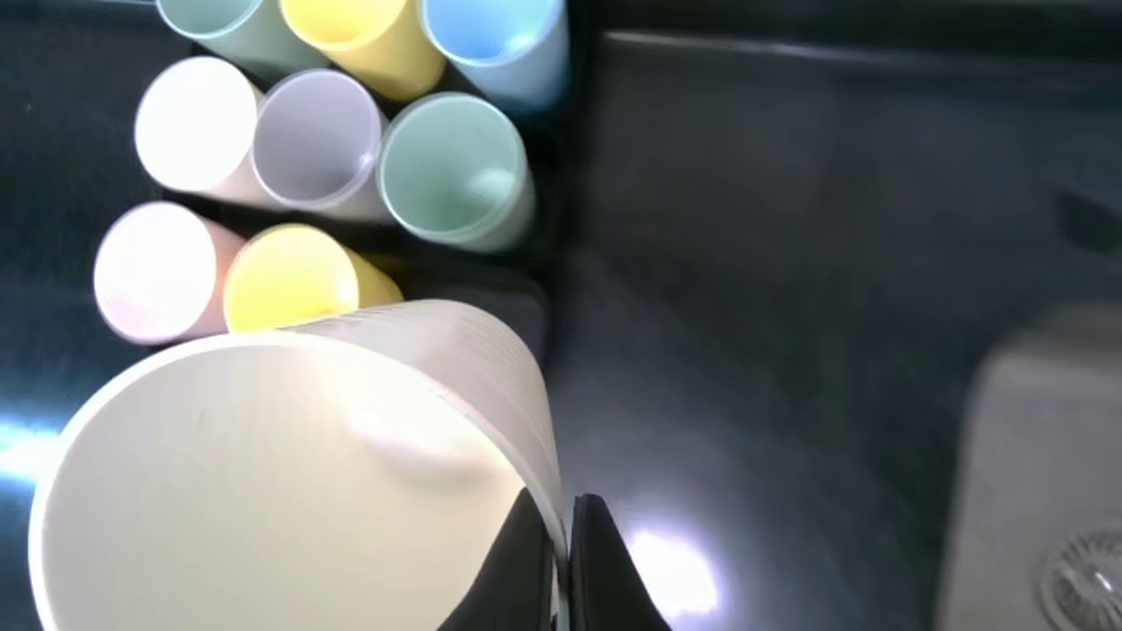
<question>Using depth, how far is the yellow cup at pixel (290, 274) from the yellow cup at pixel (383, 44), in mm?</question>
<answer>130 mm</answer>
